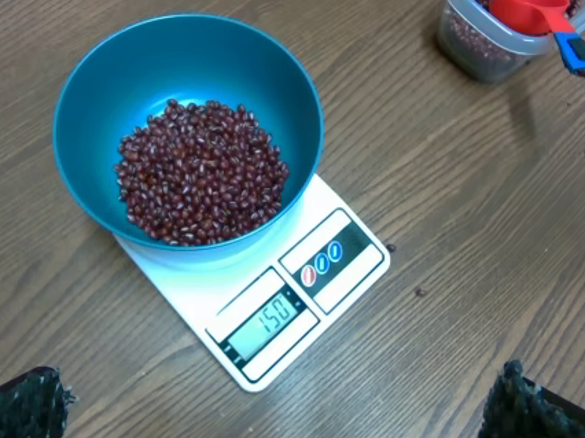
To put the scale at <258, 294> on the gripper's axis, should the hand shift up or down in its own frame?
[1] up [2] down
[2] down
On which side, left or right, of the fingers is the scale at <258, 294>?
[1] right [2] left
[2] left
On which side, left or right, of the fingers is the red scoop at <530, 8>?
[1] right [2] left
[1] right
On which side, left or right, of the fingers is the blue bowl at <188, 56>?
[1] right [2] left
[2] left
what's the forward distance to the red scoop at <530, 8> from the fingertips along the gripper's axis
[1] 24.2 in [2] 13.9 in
[2] 13.9 in
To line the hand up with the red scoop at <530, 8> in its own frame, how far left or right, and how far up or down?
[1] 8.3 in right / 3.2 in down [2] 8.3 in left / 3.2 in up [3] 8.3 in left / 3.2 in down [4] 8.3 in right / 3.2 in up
[4] 8.3 in right / 3.2 in up
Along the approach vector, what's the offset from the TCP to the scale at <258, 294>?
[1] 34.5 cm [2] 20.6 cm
[2] 20.6 cm
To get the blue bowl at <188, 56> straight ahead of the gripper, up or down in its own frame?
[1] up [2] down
[1] up
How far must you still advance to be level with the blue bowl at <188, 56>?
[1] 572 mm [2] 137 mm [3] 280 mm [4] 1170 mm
[3] 280 mm
